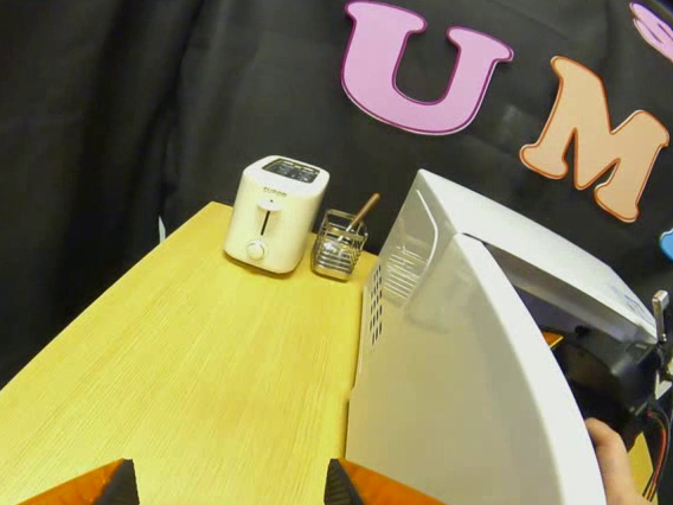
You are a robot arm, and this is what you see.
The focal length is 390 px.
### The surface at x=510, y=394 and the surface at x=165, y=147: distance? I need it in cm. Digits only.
78.9

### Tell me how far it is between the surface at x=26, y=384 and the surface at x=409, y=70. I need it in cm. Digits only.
83.1

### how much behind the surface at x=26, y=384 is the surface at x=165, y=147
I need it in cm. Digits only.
47.6

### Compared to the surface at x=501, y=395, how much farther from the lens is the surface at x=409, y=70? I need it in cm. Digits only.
50.0

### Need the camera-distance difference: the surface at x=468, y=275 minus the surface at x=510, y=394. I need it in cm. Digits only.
10.3

